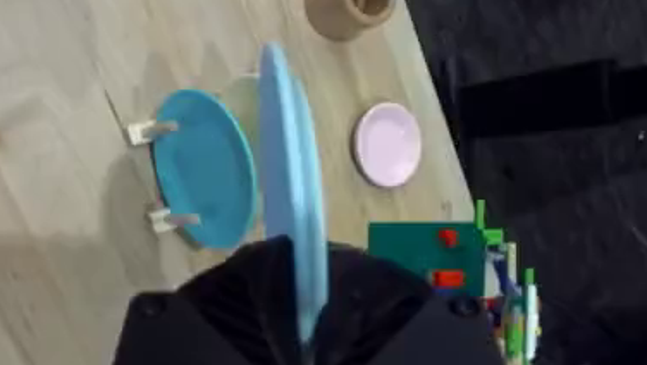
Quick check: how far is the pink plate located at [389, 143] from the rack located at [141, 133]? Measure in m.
0.247 m or so.
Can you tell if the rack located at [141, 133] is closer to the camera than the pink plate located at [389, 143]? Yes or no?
yes
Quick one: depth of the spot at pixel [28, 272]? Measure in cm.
The depth is 43.2 cm.
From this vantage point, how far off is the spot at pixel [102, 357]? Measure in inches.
The camera is 18.0 in from the spot at pixel [102, 357].
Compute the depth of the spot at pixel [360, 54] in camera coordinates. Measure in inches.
About 23.7 in from the camera.
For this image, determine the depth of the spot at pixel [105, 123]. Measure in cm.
Close to 46.6 cm.
